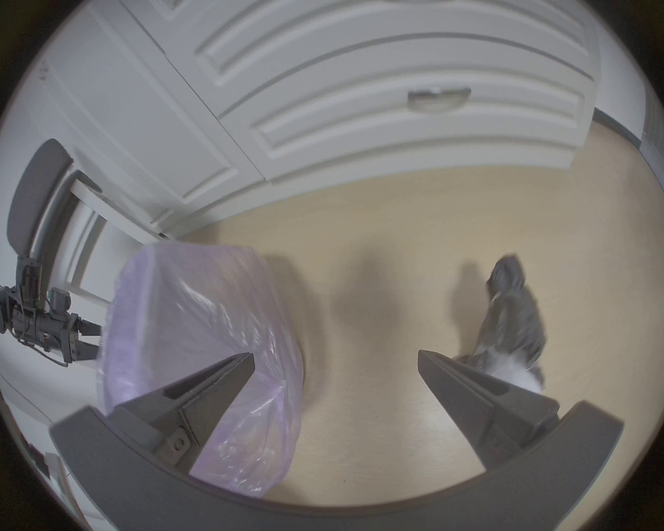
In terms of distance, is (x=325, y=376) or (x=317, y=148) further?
(x=317, y=148)

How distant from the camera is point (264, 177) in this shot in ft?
1.313

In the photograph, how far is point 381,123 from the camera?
0.859ft

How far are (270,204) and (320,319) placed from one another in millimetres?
378

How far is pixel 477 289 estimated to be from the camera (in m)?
0.218

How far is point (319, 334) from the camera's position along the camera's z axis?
283 mm

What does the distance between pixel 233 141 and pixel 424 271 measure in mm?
456

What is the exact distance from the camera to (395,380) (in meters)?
0.213

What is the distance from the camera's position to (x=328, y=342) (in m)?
0.273

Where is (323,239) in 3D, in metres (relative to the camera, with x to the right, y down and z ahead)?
(-0.018, -0.054, 0.366)

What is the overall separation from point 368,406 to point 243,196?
0.578 metres

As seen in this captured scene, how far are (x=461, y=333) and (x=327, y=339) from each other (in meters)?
0.200

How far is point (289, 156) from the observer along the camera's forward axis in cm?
34.6

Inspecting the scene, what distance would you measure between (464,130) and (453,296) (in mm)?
302

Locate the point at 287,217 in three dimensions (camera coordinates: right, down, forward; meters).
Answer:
(-0.113, -0.123, 0.442)

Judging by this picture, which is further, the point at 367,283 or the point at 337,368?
the point at 367,283

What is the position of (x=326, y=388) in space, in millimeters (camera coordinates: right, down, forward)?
(-9, 187, 241)

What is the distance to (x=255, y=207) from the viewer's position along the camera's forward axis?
525 millimetres

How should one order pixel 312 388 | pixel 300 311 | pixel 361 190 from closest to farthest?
1. pixel 312 388
2. pixel 300 311
3. pixel 361 190

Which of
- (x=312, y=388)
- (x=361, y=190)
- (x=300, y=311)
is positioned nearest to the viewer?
(x=312, y=388)

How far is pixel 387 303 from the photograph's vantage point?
0.871 feet

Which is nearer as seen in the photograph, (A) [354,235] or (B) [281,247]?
(A) [354,235]

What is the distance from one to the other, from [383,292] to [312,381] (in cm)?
18.2
